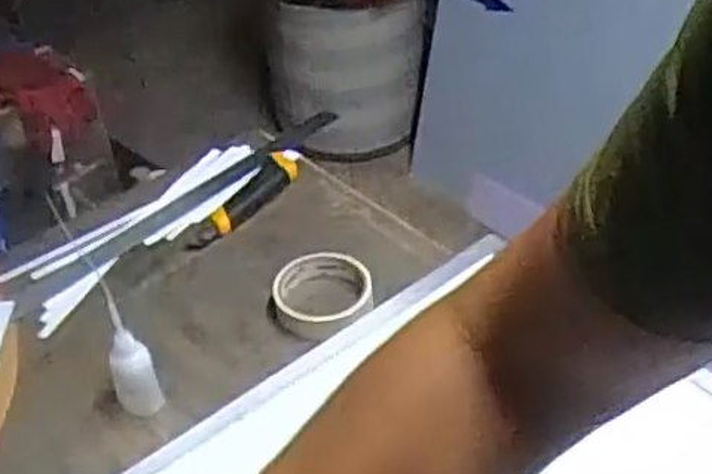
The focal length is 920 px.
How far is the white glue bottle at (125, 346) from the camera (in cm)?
72.8
